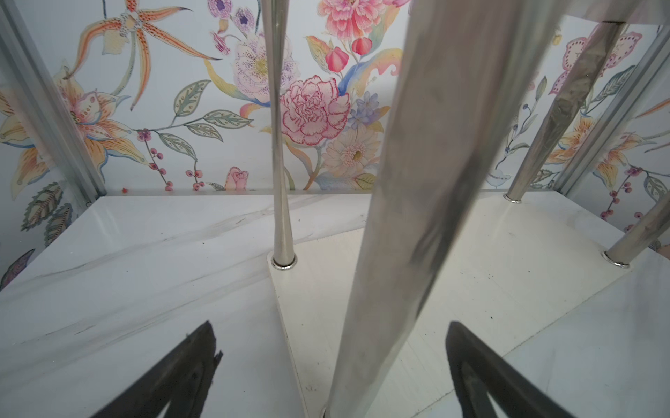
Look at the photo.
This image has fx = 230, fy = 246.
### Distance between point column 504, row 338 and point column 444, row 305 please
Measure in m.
Roughly 0.059 meters.

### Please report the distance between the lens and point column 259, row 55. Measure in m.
Roughly 0.423 meters.

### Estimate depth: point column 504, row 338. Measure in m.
Roughly 0.238 meters.

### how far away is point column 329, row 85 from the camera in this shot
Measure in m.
Roughly 0.471 meters.

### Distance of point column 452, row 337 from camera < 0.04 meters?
No.

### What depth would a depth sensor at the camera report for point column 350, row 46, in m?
Roughly 0.442 meters.

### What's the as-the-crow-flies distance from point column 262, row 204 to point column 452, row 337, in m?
Roughly 0.433 meters.

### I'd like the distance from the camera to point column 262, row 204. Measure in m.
Roughly 0.479 meters.

